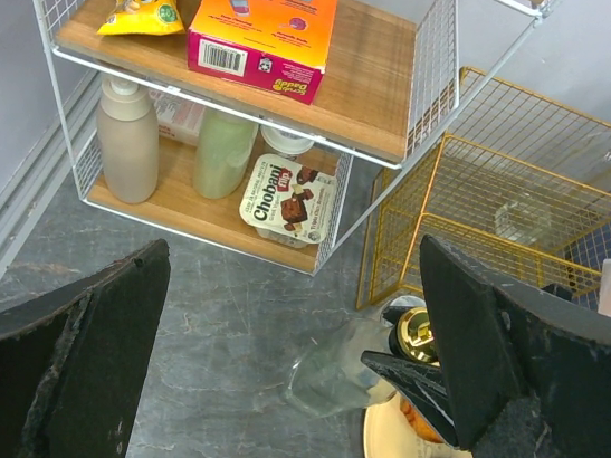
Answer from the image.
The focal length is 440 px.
[request] how far forward must the claw go to be level with the yellow plate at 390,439
Answer in mm.
[reply] 22mm.
[request] What's the forward offset of the bottle at 127,125 from the fingertips along the tool axis? Answer in mm.
[reply] 245mm.
[request] How much left-right adjustment before the fingers are lined up with the bottle at 127,125? Answer in mm.
[reply] Left by 163mm.
